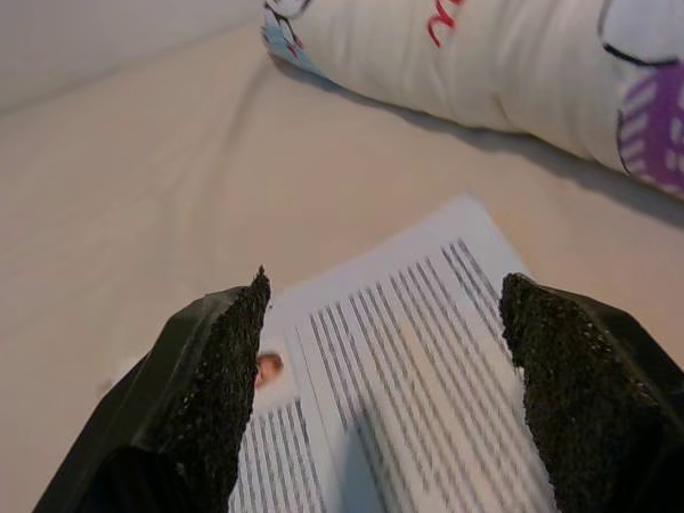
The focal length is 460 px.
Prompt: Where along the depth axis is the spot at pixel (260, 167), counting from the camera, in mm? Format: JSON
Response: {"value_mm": 388}

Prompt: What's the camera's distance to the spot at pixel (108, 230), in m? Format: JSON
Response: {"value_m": 0.407}

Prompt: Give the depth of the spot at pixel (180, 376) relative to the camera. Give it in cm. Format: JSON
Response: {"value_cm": 6.6}

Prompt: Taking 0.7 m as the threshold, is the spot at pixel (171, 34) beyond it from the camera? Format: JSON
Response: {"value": true}

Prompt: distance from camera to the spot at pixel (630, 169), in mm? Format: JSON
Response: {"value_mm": 212}

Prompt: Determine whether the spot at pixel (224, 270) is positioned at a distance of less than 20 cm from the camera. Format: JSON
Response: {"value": false}

